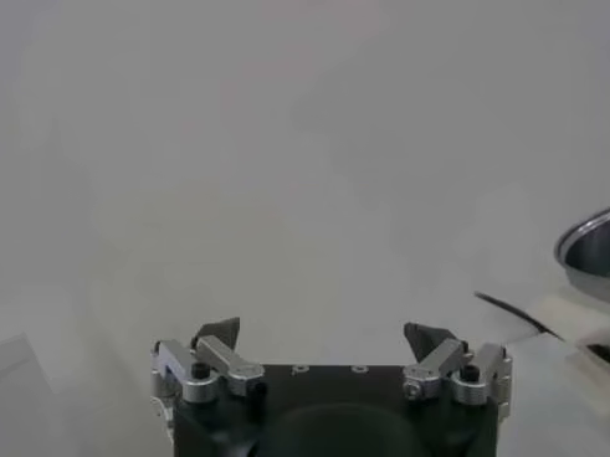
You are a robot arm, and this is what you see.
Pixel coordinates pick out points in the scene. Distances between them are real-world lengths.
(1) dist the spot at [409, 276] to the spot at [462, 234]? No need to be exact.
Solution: About 108 mm
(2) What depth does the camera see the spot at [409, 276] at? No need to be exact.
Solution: About 671 mm
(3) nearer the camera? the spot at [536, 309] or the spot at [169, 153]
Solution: The spot at [536, 309]
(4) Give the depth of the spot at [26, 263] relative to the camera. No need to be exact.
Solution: About 733 mm
